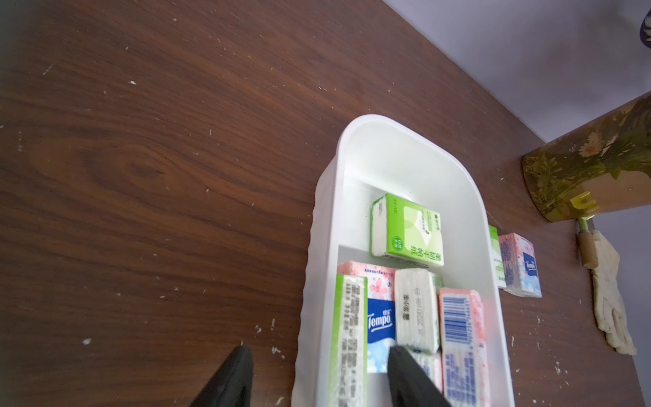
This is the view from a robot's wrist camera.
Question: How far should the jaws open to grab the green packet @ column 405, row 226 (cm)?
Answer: 7.3 cm

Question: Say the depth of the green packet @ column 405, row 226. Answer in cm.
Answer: 20.6 cm

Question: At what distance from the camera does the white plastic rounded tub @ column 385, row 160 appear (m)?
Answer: 0.215 m

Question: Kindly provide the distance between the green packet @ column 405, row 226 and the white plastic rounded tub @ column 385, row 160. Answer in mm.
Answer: 61 mm

